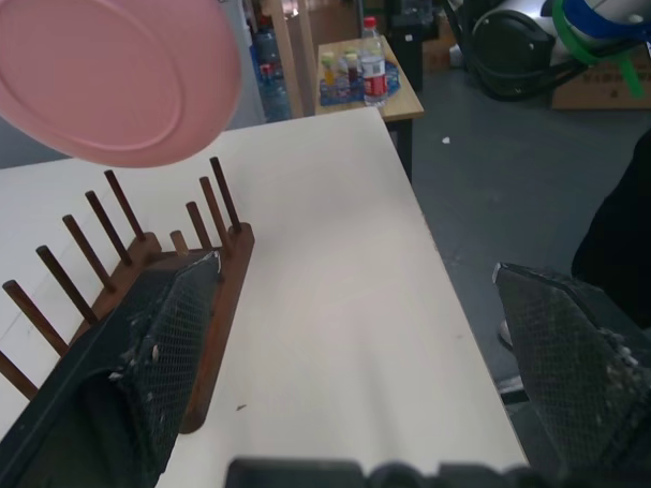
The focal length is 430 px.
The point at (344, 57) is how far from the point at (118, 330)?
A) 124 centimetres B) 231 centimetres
A

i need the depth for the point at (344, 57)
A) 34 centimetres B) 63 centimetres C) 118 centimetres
C

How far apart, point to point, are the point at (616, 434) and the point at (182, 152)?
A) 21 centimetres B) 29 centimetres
B

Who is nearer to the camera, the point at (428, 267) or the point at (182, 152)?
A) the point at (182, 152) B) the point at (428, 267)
A

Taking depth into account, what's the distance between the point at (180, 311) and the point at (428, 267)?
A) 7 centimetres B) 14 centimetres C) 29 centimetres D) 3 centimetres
C

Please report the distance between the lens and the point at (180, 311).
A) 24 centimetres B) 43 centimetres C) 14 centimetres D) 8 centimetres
D

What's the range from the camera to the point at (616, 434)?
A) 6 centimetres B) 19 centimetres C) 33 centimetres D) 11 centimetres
A

